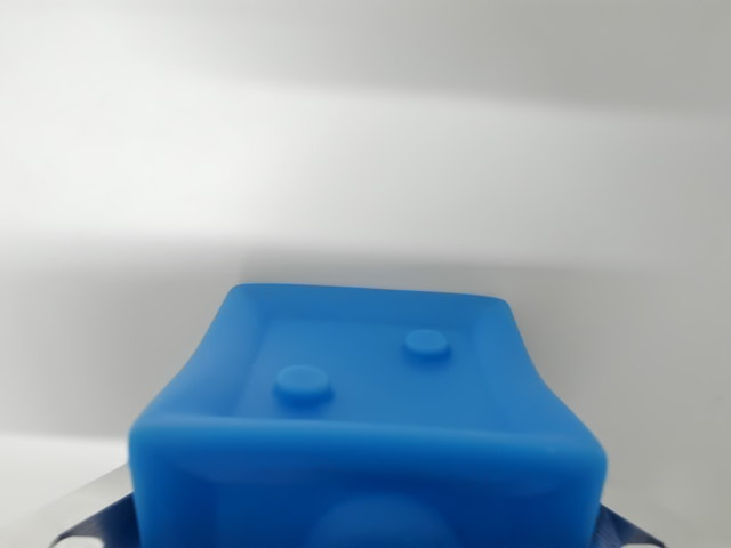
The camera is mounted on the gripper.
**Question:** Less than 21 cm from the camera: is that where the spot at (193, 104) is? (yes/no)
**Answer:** Yes

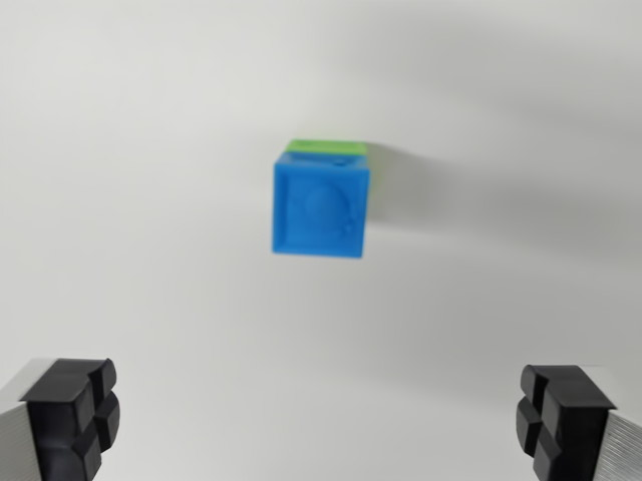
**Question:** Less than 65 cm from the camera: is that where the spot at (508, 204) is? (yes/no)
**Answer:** Yes

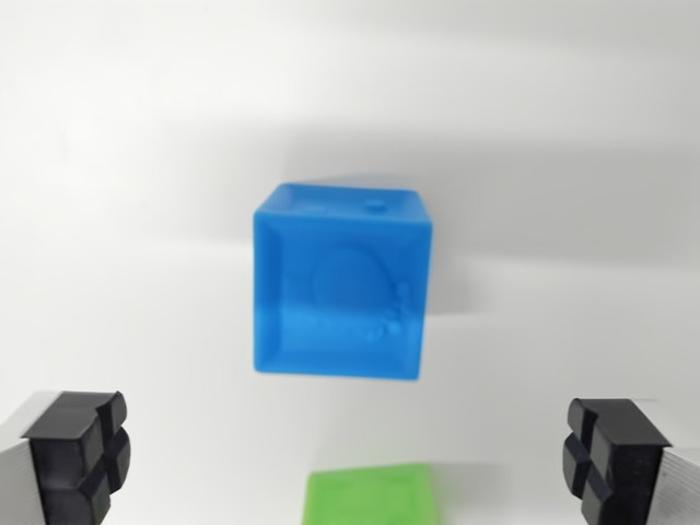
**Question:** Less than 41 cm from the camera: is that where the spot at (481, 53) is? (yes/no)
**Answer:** Yes

